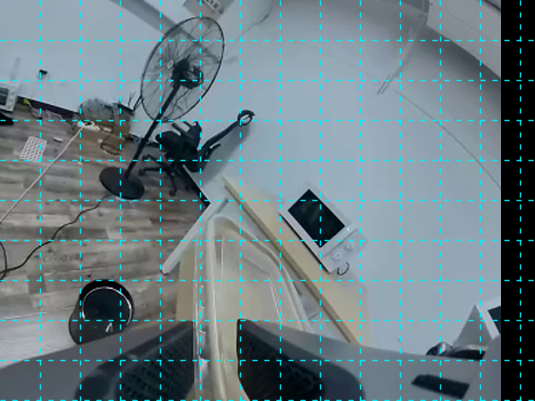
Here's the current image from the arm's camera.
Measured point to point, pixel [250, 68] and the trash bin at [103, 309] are 2.8 m apart.
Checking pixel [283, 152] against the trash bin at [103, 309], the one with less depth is the trash bin at [103, 309].
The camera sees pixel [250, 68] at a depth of 2.4 m.
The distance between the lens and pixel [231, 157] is 2.4 m.
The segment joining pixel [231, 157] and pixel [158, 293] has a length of 1.7 m.
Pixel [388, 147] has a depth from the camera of 1.7 m.
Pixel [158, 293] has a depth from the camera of 1.1 m.
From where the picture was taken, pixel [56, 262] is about 0.7 m away.
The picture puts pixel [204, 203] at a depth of 2.5 m.
